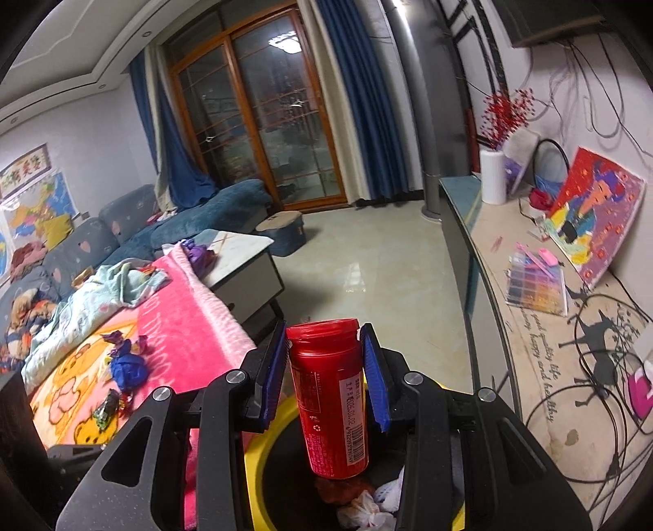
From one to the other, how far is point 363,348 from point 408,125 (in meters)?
2.07

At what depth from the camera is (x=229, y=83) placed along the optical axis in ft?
6.35

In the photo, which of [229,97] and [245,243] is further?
[229,97]

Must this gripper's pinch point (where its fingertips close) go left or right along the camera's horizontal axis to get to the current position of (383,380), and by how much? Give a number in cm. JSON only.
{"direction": "right", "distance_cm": 1.9}

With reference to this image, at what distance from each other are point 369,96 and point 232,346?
1892mm

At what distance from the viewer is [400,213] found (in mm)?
1912

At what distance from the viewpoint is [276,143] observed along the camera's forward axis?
2318 mm

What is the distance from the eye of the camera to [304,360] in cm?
10.4

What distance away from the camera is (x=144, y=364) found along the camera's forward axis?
0.31 meters

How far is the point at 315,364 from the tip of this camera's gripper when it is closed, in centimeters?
2.8

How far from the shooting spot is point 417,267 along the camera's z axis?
129.9 cm

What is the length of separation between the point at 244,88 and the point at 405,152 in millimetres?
1717

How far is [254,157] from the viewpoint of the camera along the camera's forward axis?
7.899ft

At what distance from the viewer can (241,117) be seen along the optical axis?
2163 millimetres

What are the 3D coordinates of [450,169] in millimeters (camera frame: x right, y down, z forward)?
(860, -675, 1461)

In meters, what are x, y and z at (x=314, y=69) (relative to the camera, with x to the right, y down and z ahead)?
(-0.093, -1.793, 1.732)

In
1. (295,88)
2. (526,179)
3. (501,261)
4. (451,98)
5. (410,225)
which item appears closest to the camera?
(501,261)

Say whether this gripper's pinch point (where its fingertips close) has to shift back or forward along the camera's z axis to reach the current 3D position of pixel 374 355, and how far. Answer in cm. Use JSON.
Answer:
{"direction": "back", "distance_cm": 3.6}

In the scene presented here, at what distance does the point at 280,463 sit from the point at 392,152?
2.03 metres

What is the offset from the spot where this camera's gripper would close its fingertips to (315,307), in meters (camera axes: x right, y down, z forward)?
(-0.045, 0.160, 1.112)

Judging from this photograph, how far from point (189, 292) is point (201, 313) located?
4.73 inches

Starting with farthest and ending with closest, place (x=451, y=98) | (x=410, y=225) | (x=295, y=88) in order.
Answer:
1. (x=295, y=88)
2. (x=410, y=225)
3. (x=451, y=98)

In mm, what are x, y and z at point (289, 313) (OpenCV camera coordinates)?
(-174, 230, 1249)

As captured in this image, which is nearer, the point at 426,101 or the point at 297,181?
the point at 426,101

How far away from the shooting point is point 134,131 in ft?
7.41

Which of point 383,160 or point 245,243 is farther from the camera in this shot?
point 383,160

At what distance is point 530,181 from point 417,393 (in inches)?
42.22
